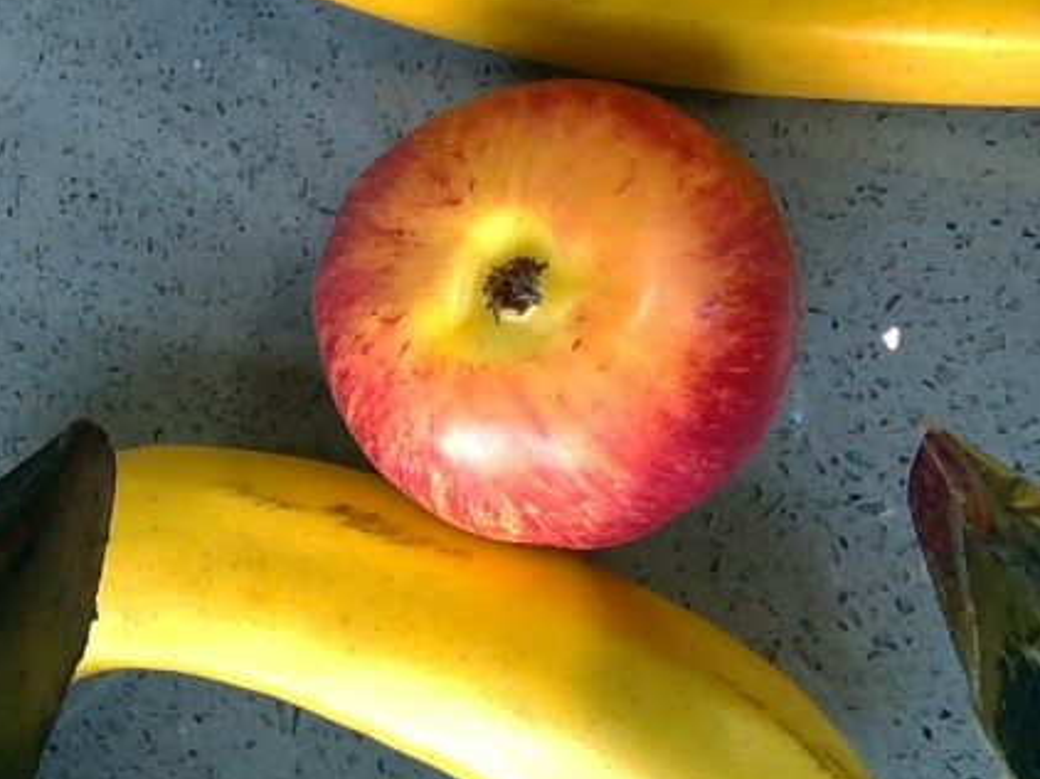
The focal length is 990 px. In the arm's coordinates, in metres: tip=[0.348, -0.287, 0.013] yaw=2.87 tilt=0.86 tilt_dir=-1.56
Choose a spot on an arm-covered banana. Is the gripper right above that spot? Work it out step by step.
Arm-covered banana: pixel (439, 619)
Where the gripper would land: (535, 474)
Error right in the image ≈ -0.020 m
Error up in the image ≈ -0.019 m
Image right, in the arm's axes = (cos(yaw), sin(yaw)) = (cos(2.87), sin(2.87)) = (-0.963, 0.268)
Image up, in the arm's axes = (-sin(yaw), cos(yaw)) = (-0.268, -0.963)
Move = error right × image right + error up × image up = -0.020 × (-0.963, 0.268) + (-0.019) × (-0.268, -0.963) = (0.024, 0.013) m
Goal = tip + move = (0.348, -0.287) + (0.024, 0.013) = (0.372, -0.274) m
Distance to move = √(0.024² + 0.013²) = 0.027 m
Lined up (within 0.02 m)? 0.027 ≥ 0.02, so no
